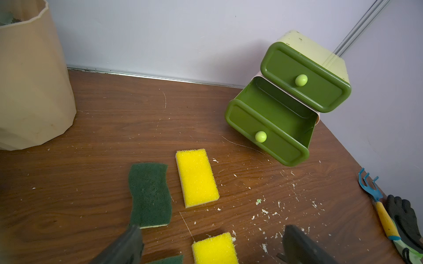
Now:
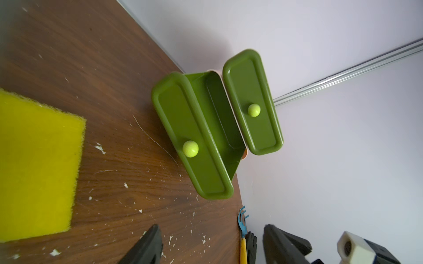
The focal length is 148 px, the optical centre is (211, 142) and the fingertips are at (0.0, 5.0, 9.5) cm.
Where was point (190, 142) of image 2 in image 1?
[259, 133]
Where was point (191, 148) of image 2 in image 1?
[261, 136]
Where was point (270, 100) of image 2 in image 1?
[313, 62]
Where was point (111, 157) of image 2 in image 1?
[221, 163]
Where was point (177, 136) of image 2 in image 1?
[250, 134]
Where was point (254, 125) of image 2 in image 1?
[310, 90]
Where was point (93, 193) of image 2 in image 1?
[221, 182]
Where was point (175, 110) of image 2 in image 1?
[241, 120]
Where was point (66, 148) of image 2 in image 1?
[204, 163]
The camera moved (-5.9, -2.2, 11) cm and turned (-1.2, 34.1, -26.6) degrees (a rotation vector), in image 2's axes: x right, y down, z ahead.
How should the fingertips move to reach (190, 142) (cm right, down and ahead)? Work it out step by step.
In image 1: (259, 133)
Lens distortion: small
With the camera's turn undone = (259, 133) rotated by (1.2, -34.1, 26.6) degrees = (171, 132)
Parallax in x = 171 - 190 = -19 px
Pixels from centre = 171 - 211 = -40 px
Depth = (focal length * move right - pixels from centre * move ahead) / parallax = (148 * (-5.9) - (-40) * 11) / (-19) = (-873.2 - (-440)) / (-19) = -433.2 / (-19) = 22.8 cm
Right of the camera ≈ -3.1 cm
Down from the camera ≈ 0.1 cm
Offset = (right, down, depth) - fingertips = (-3.1, 0.1, 22.8) - (0.0, 5.0, 9.5) = (-3.1, -4.9, 13.3) cm
Between the fingers? no
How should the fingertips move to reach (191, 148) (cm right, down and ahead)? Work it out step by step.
In image 1: (261, 136)
Lens distortion: small
With the camera's turn undone = (261, 136) rotated by (1.2, -34.1, 26.6) degrees = (171, 135)
Parallax in x = 171 - 191 = -20 px
Pixels from centre = 171 - 211 = -40 px
Depth = (focal length * move right - pixels from centre * move ahead) / parallax = (148 * (-5.9) - (-40) * 11) / (-20) = (-873.2 - (-440)) / (-20) = -433.2 / (-20) = 21.7 cm
Right of the camera = (x - centre x) * depth / focal length = (191 - 211) * 21.7 / 148 = -2.9 cm
Down from the camera = (y - centre y) * depth / focal length = (148 - 142) * 21.7 / 148 = 0.9 cm
Offset = (right, down, depth) - fingertips = (-2.9, 0.9, 21.7) - (0.0, 5.0, 9.5) = (-2.9, -4.1, 12.2) cm
Between the fingers? no
